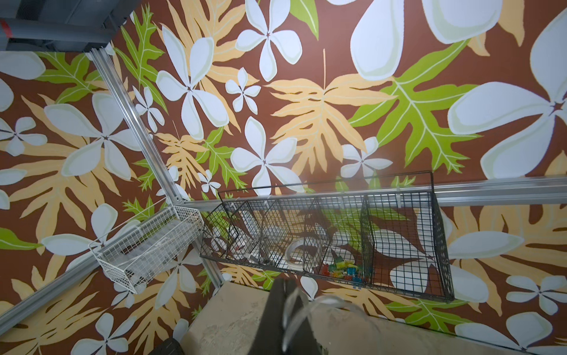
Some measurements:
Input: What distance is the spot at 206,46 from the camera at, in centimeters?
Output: About 46.0 cm from the camera.
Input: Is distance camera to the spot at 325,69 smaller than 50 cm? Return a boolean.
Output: True
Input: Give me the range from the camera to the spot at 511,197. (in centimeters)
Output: I'd say 31.7 cm.
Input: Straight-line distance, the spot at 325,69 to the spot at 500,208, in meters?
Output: Approximately 0.389 m.
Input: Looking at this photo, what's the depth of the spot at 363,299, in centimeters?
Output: 60.0 cm or so.
